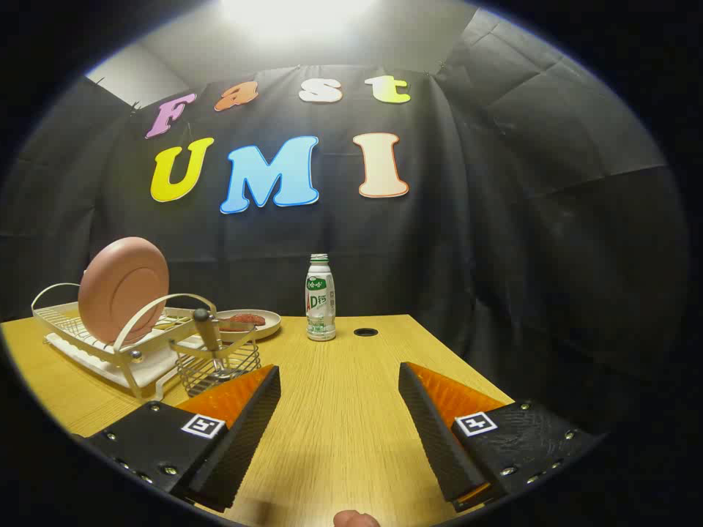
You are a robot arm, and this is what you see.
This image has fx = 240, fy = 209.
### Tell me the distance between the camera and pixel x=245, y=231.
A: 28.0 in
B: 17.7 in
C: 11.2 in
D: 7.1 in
A

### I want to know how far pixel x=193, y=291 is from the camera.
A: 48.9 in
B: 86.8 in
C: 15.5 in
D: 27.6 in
D

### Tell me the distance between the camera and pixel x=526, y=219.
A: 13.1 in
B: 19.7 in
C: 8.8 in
B

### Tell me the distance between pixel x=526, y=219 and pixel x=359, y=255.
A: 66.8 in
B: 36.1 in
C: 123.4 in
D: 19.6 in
D

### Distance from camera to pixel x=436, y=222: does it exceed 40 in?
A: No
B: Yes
A

